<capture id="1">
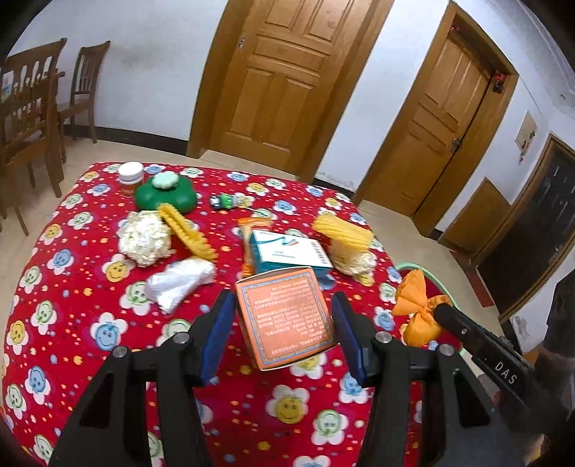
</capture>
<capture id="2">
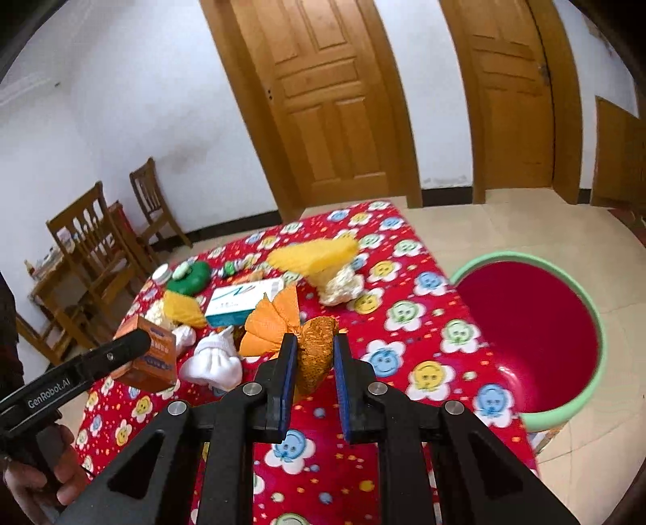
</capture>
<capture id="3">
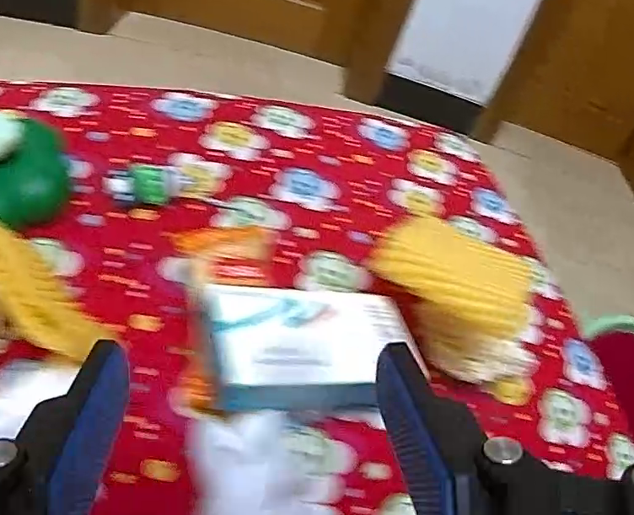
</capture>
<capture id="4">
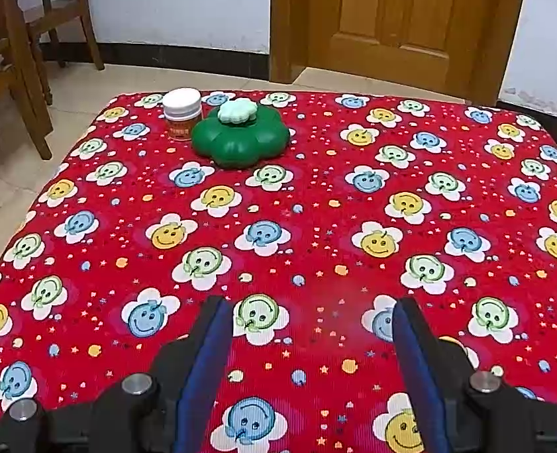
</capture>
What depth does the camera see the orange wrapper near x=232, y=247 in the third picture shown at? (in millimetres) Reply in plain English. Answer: 259 mm from the camera.
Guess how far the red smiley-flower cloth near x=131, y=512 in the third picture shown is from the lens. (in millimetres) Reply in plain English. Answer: The camera is 177 mm from the red smiley-flower cloth near x=131, y=512 in the third picture shown.
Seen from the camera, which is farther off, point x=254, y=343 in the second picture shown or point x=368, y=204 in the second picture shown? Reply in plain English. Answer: Point x=368, y=204 in the second picture shown is the farther one.
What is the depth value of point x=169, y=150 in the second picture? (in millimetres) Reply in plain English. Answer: The camera is 1520 mm from point x=169, y=150 in the second picture.
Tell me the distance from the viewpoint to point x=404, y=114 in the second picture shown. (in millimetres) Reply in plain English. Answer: I'd estimate 1105 mm.
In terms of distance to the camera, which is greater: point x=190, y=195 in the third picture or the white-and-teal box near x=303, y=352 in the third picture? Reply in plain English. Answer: Looks like point x=190, y=195 in the third picture.
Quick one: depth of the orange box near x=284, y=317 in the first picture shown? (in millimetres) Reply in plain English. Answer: Estimated at 104 mm.
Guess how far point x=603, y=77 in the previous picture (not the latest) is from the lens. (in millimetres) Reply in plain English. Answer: It's about 1705 mm away.
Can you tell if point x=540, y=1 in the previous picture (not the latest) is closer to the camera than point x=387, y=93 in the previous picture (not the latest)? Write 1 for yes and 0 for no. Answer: 1
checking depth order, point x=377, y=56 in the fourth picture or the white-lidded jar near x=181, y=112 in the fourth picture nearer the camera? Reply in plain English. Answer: The nearer one is the white-lidded jar near x=181, y=112 in the fourth picture.
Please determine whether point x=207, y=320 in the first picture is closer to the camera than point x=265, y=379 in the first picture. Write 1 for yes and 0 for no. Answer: 1
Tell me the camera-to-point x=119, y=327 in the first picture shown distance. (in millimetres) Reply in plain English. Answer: It's about 148 mm away.
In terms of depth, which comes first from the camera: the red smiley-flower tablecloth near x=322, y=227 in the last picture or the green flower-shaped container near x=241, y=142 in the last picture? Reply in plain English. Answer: I'd say the red smiley-flower tablecloth.
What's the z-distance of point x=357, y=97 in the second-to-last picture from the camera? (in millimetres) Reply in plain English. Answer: About 1582 mm.
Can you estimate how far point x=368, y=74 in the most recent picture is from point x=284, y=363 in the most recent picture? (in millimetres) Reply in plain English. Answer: It's about 1756 mm.
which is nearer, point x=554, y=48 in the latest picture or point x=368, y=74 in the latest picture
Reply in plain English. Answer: Should be point x=554, y=48 in the latest picture.
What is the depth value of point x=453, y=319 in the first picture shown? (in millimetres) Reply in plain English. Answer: Close to 136 mm.
